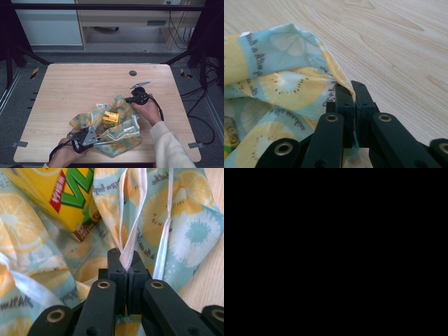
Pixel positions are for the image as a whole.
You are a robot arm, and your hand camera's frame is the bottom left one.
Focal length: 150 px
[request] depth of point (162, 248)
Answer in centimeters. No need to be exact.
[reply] 10 centimeters
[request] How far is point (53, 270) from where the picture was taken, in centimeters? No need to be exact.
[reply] 10 centimeters
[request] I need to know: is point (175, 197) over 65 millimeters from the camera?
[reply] yes
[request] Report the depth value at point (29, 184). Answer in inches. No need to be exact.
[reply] 4 inches
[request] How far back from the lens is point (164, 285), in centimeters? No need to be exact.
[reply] 7 centimeters
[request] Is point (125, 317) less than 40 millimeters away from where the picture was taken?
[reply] no
